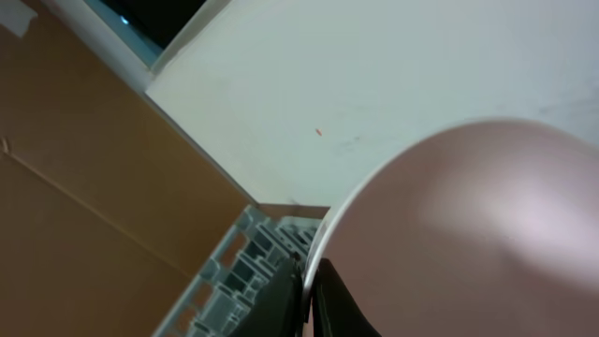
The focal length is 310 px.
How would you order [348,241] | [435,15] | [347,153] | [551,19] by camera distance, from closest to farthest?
[348,241], [551,19], [435,15], [347,153]

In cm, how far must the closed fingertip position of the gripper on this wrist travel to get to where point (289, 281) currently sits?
2.1

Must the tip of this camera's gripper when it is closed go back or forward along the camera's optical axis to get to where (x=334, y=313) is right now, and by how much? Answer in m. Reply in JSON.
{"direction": "back", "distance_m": 0.034}

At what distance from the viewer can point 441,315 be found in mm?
127

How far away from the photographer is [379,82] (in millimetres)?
299

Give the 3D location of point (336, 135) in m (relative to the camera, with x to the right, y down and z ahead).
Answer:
(0.044, -0.043, 0.391)

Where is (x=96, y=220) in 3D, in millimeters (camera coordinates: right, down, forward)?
(-354, 89, 519)

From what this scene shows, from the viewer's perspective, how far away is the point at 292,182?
55.5 centimetres

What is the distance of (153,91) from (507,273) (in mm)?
600

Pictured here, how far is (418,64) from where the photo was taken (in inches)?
10.37

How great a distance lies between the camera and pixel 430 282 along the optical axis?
5.11 inches

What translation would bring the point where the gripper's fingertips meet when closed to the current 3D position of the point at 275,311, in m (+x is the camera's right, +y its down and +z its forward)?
(-0.005, -0.003, -0.031)

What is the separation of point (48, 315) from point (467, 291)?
610 mm

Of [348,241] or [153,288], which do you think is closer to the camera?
[348,241]

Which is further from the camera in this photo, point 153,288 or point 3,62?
point 153,288

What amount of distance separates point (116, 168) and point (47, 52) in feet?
0.695

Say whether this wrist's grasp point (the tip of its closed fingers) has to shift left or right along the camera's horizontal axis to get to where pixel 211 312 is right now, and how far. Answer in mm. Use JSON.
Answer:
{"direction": "left", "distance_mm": 138}

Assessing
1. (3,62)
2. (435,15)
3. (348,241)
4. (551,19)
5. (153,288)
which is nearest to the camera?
(348,241)

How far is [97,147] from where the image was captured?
0.525 m

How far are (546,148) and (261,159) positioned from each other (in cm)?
47.3

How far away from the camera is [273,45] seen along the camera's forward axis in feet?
1.104

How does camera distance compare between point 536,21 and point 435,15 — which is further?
point 435,15

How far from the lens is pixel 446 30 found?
23.2cm

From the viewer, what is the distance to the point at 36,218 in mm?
469

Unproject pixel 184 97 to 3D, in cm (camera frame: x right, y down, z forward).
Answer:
(-20.4, -12.4, 52.6)

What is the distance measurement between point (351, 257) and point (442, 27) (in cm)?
20.4

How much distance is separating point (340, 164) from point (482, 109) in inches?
8.12
